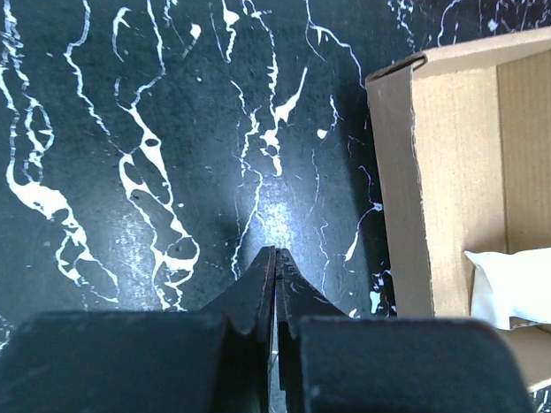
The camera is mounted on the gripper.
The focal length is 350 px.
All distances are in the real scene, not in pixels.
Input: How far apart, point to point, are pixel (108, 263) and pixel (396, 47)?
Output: 212 millimetres.
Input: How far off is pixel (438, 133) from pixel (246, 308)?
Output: 182 millimetres.
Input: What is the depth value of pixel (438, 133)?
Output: 210 millimetres.
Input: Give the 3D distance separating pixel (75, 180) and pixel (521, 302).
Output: 265 millimetres.
